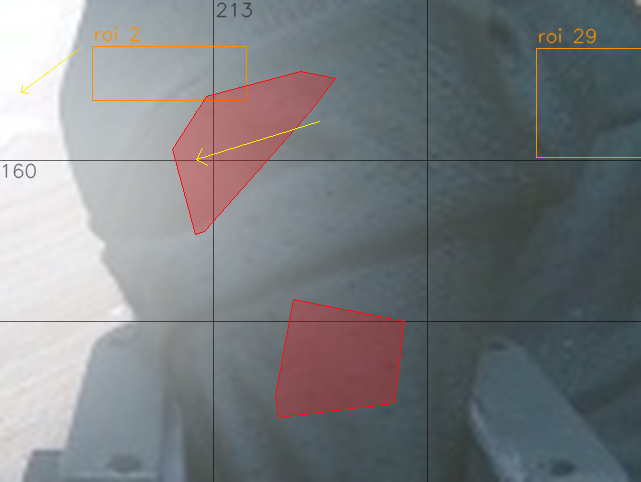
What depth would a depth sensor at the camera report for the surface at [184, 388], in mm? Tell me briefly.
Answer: Estimated at 91 millimetres.
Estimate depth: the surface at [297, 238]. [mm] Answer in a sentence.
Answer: The depth is 91 millimetres.
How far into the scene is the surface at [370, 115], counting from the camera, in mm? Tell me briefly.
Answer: Roughly 96 millimetres from the viewpoint.
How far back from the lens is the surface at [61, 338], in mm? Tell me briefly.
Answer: Looks like 154 millimetres.
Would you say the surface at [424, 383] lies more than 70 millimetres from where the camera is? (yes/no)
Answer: Yes
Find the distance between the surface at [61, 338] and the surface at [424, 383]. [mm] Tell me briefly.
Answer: 81 millimetres or so.
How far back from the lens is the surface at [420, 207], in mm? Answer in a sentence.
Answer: The camera is 94 millimetres from the surface at [420, 207].
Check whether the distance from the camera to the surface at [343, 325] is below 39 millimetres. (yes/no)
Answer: No
